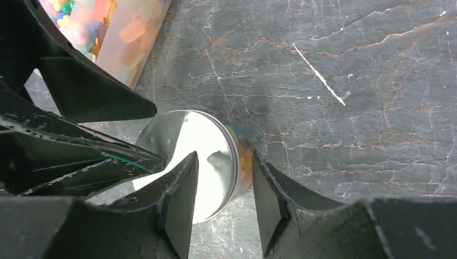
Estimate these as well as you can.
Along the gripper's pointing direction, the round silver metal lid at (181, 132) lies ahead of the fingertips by two centimetres.
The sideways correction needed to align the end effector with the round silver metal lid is three centimetres to the left.
